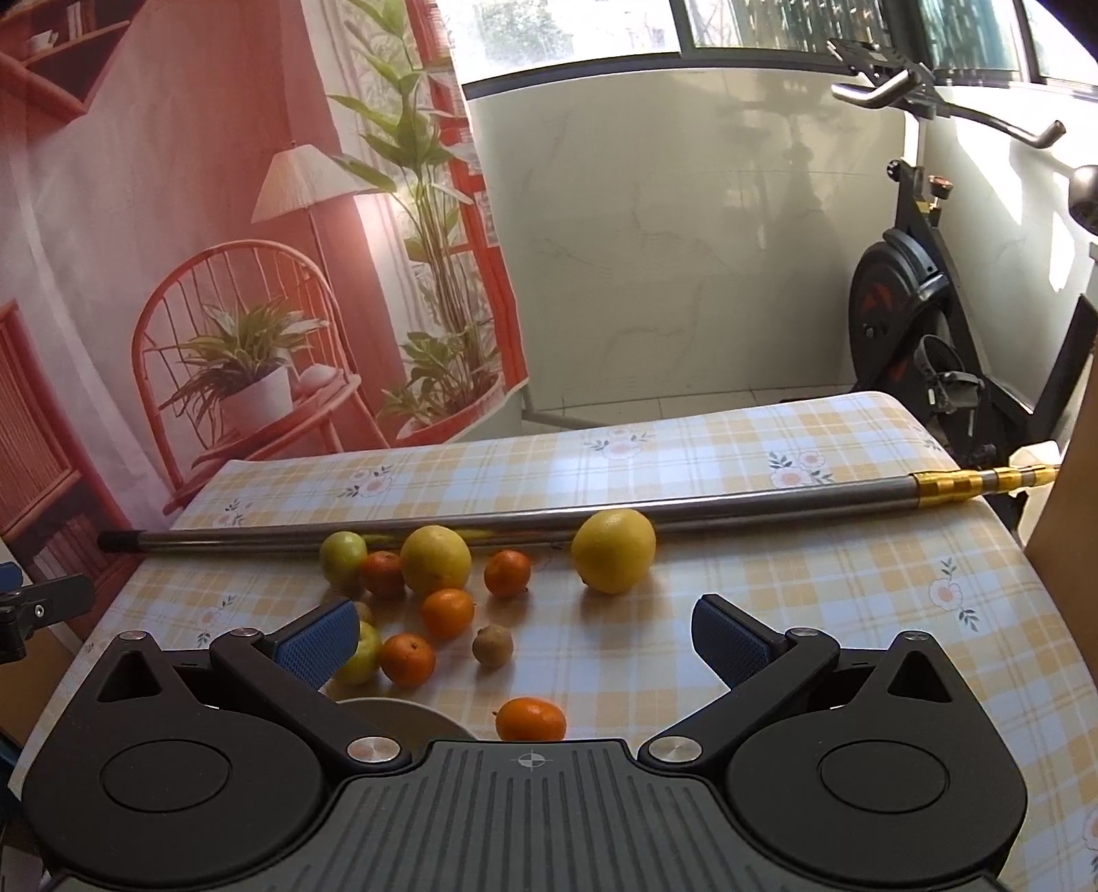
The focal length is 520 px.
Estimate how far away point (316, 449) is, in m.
0.92
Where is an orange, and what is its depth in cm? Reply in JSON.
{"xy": [530, 719], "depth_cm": 26.2}
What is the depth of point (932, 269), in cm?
73.5
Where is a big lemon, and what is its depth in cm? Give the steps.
Pixel: (613, 551)
Edge pixels: (582, 582), (646, 518)
Size in pixels = sqrt((646 - 582)^2 + (582 - 518)^2) = 91 px
Real size ≈ 6.3 cm
Distance from the camera = focal length * real size / size in pixels = 520 * 6.3 / 91 = 36.0 cm
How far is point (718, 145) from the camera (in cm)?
108.1
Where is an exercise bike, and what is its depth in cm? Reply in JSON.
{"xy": [913, 323], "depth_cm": 81.9}
